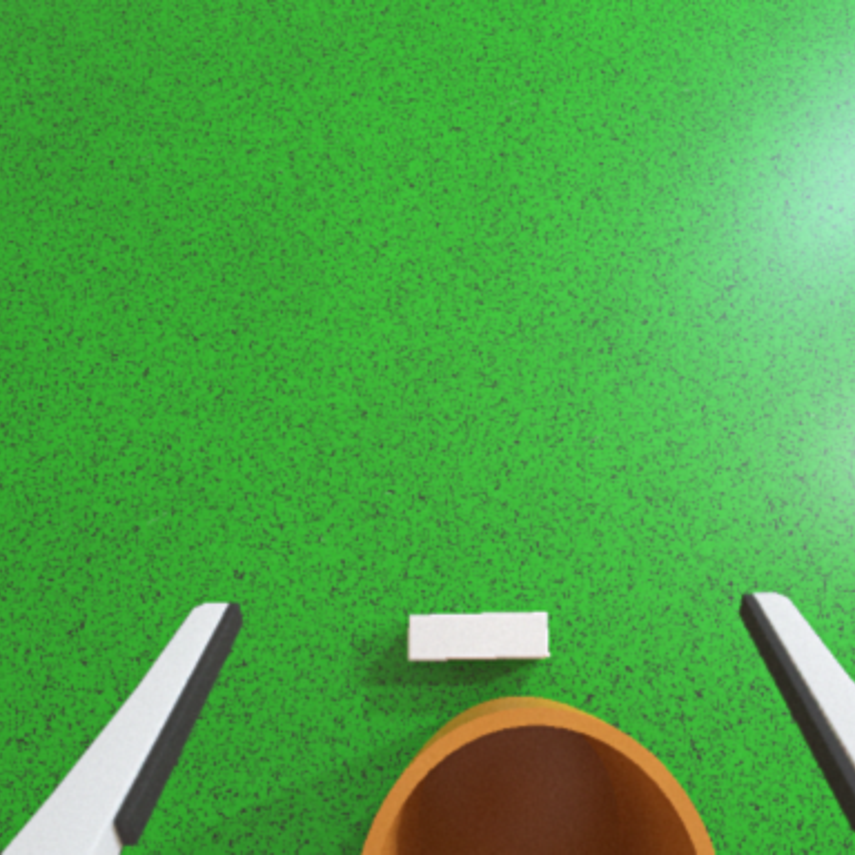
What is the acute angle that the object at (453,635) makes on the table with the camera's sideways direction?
1°.
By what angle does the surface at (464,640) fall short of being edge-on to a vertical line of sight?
90°.
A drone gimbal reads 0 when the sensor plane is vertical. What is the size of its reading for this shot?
70°.
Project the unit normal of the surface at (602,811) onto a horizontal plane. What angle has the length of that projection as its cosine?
90°.
